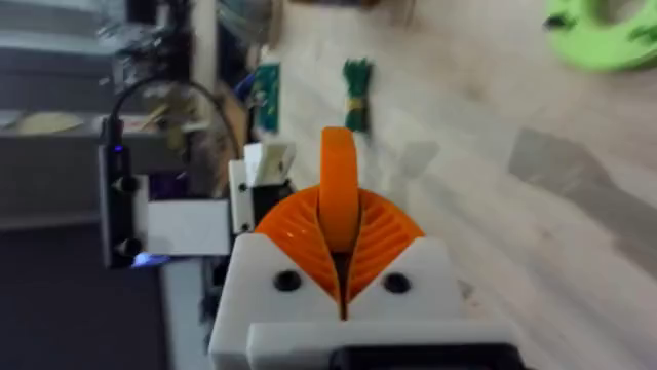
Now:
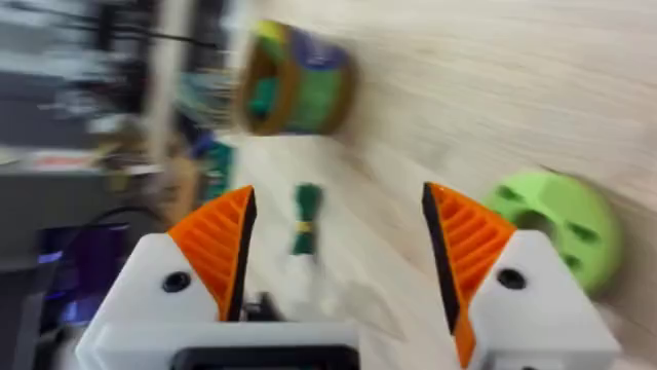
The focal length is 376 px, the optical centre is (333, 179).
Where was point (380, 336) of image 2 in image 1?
[441, 188]
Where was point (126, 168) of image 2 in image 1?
[180, 126]
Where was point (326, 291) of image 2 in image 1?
[381, 164]
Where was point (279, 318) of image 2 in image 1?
hidden
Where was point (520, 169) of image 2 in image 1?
out of view
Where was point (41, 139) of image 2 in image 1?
[102, 109]
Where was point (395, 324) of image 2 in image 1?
[458, 168]
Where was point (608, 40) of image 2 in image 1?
out of view
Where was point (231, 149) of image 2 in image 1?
[275, 66]
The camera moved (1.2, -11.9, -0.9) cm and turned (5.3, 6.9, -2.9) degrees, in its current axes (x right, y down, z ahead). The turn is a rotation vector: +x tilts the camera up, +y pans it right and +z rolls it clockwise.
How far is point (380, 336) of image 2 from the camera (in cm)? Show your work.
Same point in image 1: (441, 188)
Lens distortion: small
Without the rotation = (441, 188) rotated by (-5.3, -6.9, 2.9) degrees = (393, 227)
Parallax in y = 227 − 336 = -109 px
Pixels from centre = 227 − 179 = 48 px
Depth = (focal length × move down − pixels from centre × move ahead) / parallax = (376 × (-11.9) − 48 × (-0.9)) / (-109) = (-4474.4 − (-43.2)) / (-109) = -4431.2 / (-109) = 40.7 cm
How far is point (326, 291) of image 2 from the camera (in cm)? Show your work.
Same point in image 1: (381, 164)
Lens distortion: small
Without the rotation = (381, 164) rotated by (-5.3, -6.9, 2.9) degrees = (335, 200)
Parallax in y = 200 − 291 = -91 px
Pixels from centre = 200 − 179 = 21 px
Depth = (focal length × move down − pixels from centre × move ahead) / parallax = (376 × (-11.9) − 21 × (-0.9)) / (-91) = (-4474.4 − (-18.9)) / (-91) = -4455.5 / (-91) = 49.0 cm
